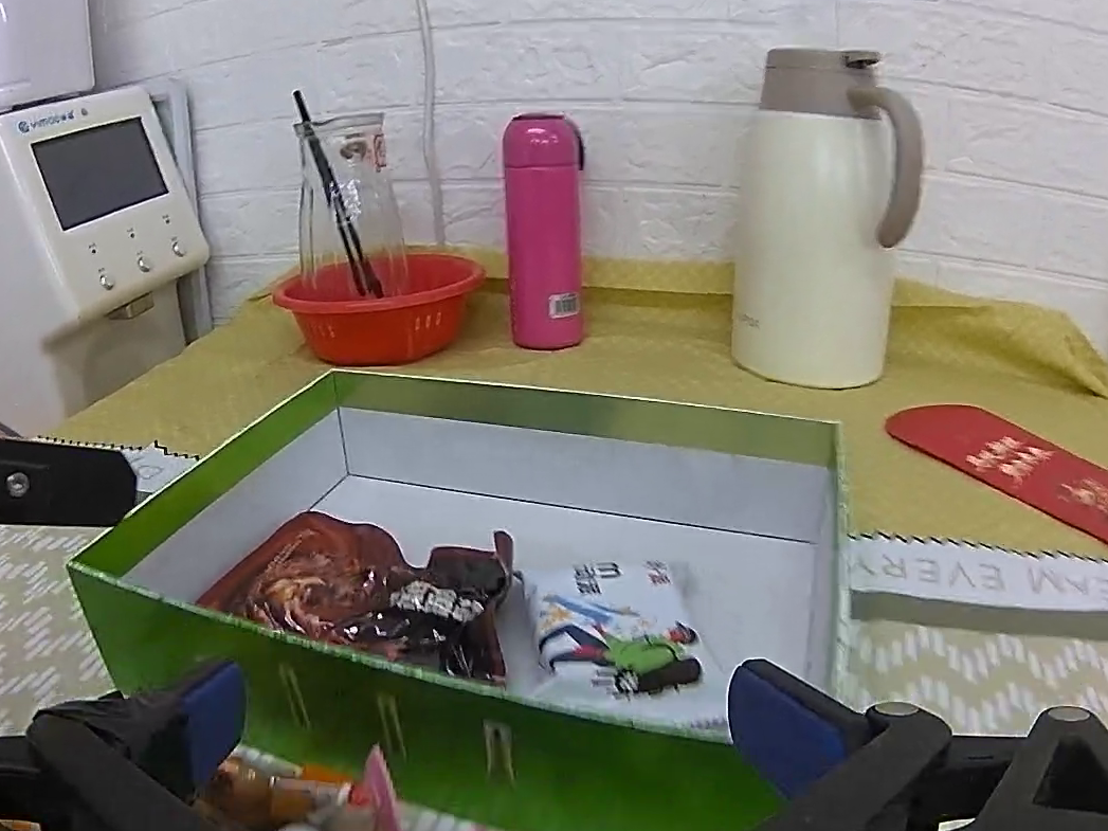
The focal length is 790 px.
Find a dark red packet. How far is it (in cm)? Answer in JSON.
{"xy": [978, 443], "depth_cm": 46.5}
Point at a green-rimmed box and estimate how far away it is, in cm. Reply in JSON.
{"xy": [738, 500], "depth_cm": 38.3}
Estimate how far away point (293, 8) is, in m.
0.69
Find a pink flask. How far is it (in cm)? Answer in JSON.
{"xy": [543, 146], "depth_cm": 60.3}
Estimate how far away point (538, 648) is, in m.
0.30
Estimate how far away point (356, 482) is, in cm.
46.7
